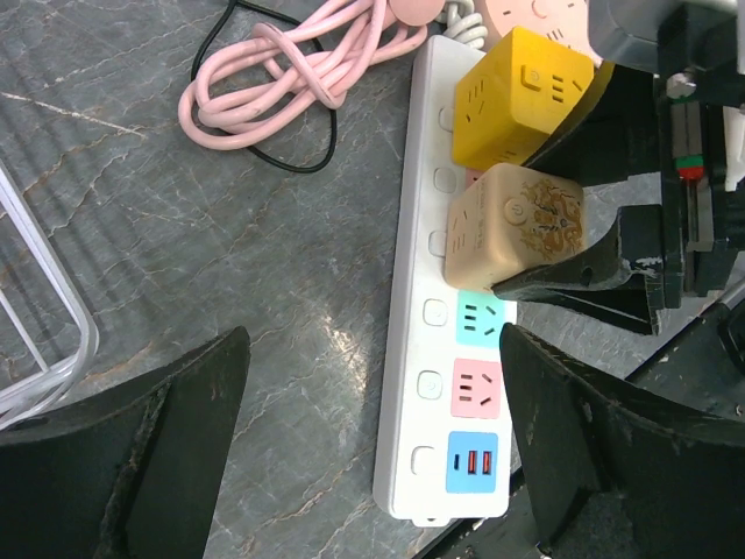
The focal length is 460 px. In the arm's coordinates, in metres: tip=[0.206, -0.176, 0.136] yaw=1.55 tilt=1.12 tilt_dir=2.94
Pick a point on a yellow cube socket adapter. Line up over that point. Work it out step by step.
Yellow cube socket adapter: pixel (529, 82)
Where the gripper would land: (300, 355)
Offset right in the picture: about 0.097 m
Offset up in the picture: about 0.139 m
Picture right, in the arm's axes = (cos(yaw), sin(yaw)) = (cos(1.55), sin(1.55)) = (0.021, 1.000)
Picture up, in the arm's axes = (-sin(yaw), cos(yaw)) = (-1.000, 0.021)
Move = offset right * picture right + offset up * picture up = 0.097 * (0.021, 1.000) + 0.139 * (-1.000, 0.021) = (-0.137, 0.100) m
Goal = tip + move = (0.206, -0.176) + (-0.137, 0.100) = (0.069, -0.076) m
Length of the move = sqrt((-0.137)^2 + 0.100^2) = 0.170 m
Lined up already (within 0.02 m)? 0.170 >= 0.02, so no
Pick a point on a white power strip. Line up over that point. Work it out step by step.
White power strip: pixel (446, 424)
Where the gripper would land: (300, 355)
Offset right in the picture: about 0.079 m
Offset up in the picture: about -0.039 m
Picture right, in the arm's axes = (cos(yaw), sin(yaw)) = (cos(1.55), sin(1.55)) = (0.021, 1.000)
Picture up, in the arm's axes = (-sin(yaw), cos(yaw)) = (-1.000, 0.021)
Move = offset right * picture right + offset up * picture up = 0.079 * (0.021, 1.000) + (-0.039) * (-1.000, 0.021) = (0.041, 0.078) m
Goal = tip + move = (0.206, -0.176) + (0.041, 0.078) = (0.247, -0.098) m
Length of the move = sqrt(0.041^2 + 0.078^2) = 0.088 m
Lined up already (within 0.02 m)? 0.088 >= 0.02, so no
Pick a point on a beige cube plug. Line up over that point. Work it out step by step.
Beige cube plug: pixel (516, 221)
Where the gripper would land: (300, 355)
Offset right in the picture: about 0.088 m
Offset up in the picture: about 0.062 m
Picture right, in the arm's axes = (cos(yaw), sin(yaw)) = (cos(1.55), sin(1.55)) = (0.021, 1.000)
Picture up, in the arm's axes = (-sin(yaw), cos(yaw)) = (-1.000, 0.021)
Move = offset right * picture right + offset up * picture up = 0.088 * (0.021, 1.000) + 0.062 * (-1.000, 0.021) = (-0.060, 0.089) m
Goal = tip + move = (0.206, -0.176) + (-0.060, 0.089) = (0.146, -0.087) m
Length of the move = sqrt((-0.060)^2 + 0.089^2) = 0.107 m
Lined up already (within 0.02 m)? 0.107 >= 0.02, so no
